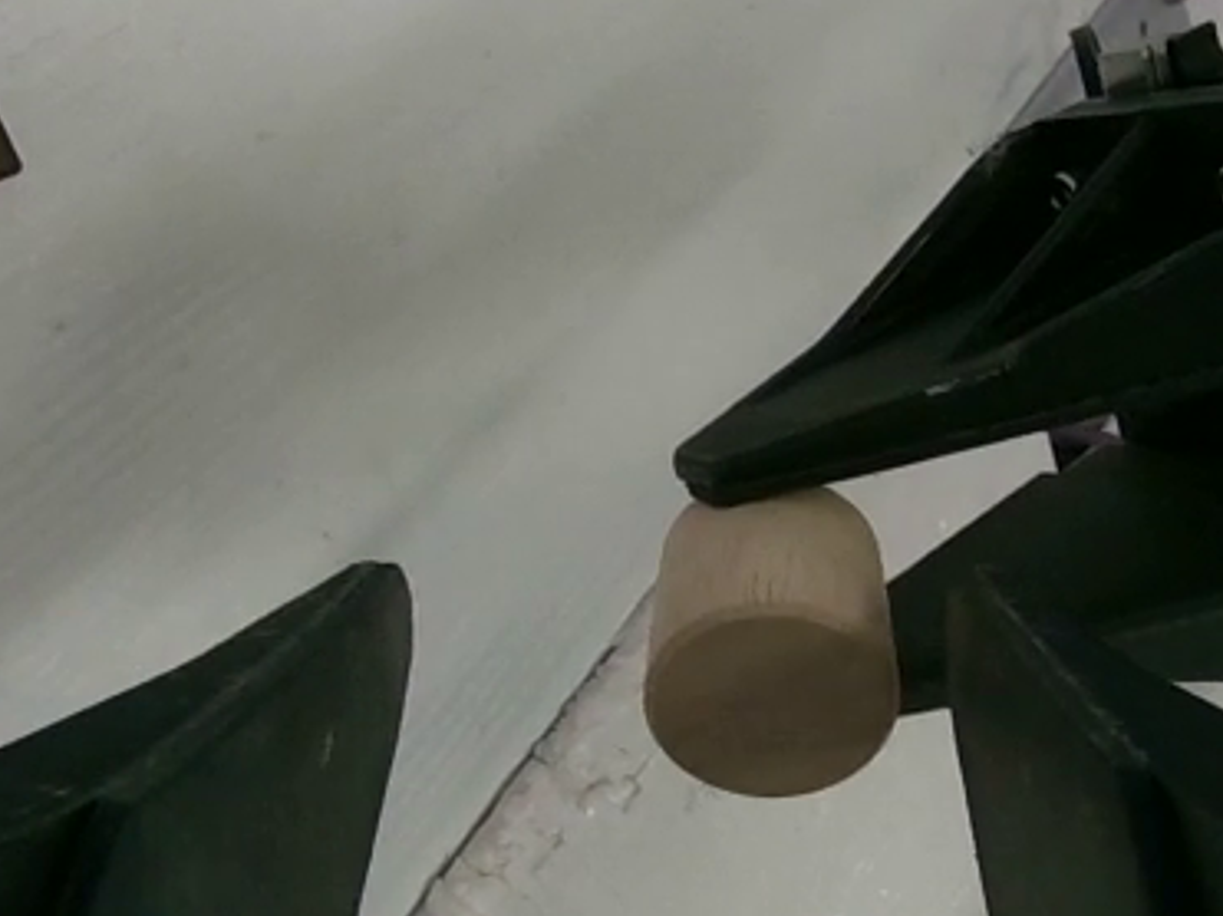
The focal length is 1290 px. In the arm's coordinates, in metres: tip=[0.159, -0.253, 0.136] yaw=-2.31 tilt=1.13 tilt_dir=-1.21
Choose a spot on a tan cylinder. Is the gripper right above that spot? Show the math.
Tan cylinder: at (776, 640)
Spot straight below the gripper: (639, 651)
Offset right in the picture ≈ 0.012 m
Offset up in the picture ≈ 0.002 m
Picture right, in the arm's axes = (cos(yaw), sin(yaw)) = (cos(-2.31), sin(-2.31)) = (-0.674, -0.739)
Picture up, in the arm's axes = (-sin(yaw), cos(yaw)) = (0.739, -0.674)
Move = offset right × picture right + offset up × picture up = 0.012 × (-0.674, -0.739) + 0.002 × (0.739, -0.674) = (-0.007, -0.010) m
Goal = tip + move = (0.159, -0.253) + (-0.007, -0.010) = (0.152, -0.263) m
Length of the move = √((-0.007)² + (-0.010)²) = 0.012 m
Lined up (within 0.02 m)? 0.012 < 0.02, so yes
